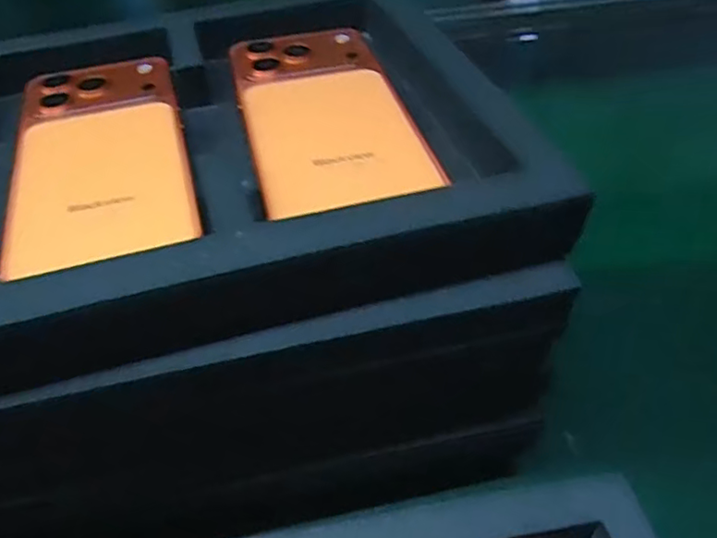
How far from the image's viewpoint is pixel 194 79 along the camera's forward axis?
314 millimetres

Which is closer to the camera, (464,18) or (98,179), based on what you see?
(98,179)

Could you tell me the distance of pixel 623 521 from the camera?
0.851ft

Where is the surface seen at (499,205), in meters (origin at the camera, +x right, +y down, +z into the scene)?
(0.049, -0.022, 0.217)

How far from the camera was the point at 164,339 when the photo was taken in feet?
0.71

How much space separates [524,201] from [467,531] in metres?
0.14

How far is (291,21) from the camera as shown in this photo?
0.36 m

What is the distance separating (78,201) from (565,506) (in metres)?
0.24

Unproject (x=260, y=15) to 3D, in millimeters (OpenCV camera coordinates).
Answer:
(-57, -146, 348)

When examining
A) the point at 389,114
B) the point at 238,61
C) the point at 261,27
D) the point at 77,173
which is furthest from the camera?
the point at 261,27

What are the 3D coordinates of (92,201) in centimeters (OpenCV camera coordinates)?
(-10.9, -2.8, 24.4)

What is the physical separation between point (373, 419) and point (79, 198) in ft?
0.54

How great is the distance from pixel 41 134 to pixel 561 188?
232mm

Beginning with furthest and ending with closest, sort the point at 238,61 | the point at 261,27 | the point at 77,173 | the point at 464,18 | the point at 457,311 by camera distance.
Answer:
the point at 464,18 → the point at 261,27 → the point at 238,61 → the point at 77,173 → the point at 457,311

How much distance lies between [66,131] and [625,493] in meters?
0.30

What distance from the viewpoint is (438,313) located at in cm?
22.9

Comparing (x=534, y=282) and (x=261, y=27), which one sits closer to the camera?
(x=534, y=282)

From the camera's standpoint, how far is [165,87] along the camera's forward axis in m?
0.31

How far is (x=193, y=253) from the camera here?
0.665ft

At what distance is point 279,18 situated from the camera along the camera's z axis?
356 mm

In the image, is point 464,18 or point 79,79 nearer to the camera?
point 79,79

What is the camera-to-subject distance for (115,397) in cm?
24.7
